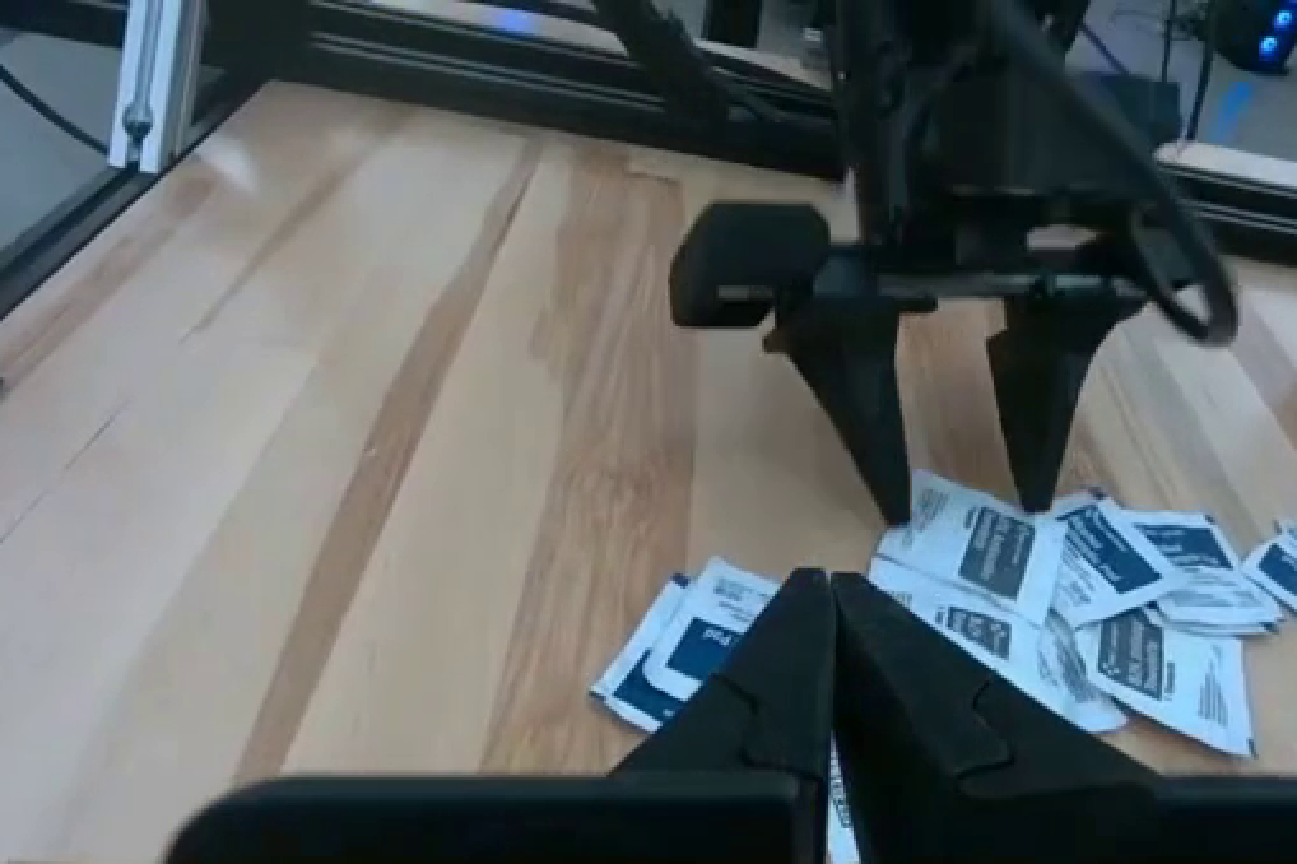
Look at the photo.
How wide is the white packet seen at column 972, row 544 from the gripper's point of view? 50 millimeters.
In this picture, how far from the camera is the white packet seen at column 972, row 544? 277 millimeters.
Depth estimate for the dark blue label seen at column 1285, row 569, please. 302 millimeters.
